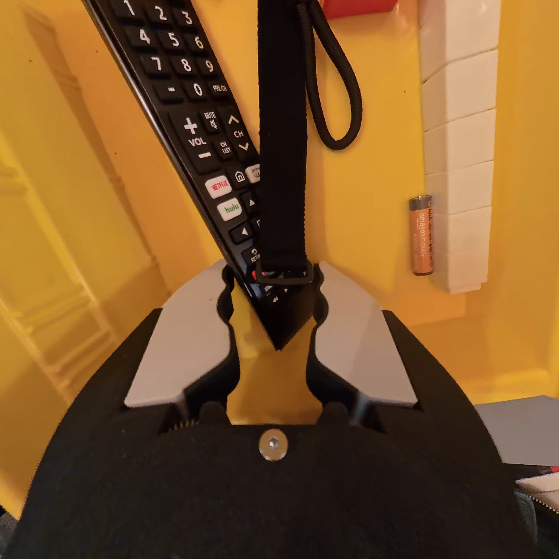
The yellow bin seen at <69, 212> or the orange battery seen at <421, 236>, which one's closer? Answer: The yellow bin
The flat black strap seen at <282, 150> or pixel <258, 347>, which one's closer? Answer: The flat black strap seen at <282, 150>
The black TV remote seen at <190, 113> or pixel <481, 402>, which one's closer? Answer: The black TV remote seen at <190, 113>
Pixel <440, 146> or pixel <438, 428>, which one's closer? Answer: Pixel <438, 428>
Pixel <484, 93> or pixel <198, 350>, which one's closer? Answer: Pixel <198, 350>
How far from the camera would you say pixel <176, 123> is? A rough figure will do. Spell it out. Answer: Nine centimetres
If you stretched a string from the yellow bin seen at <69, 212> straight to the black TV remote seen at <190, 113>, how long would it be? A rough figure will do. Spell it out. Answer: Seven centimetres
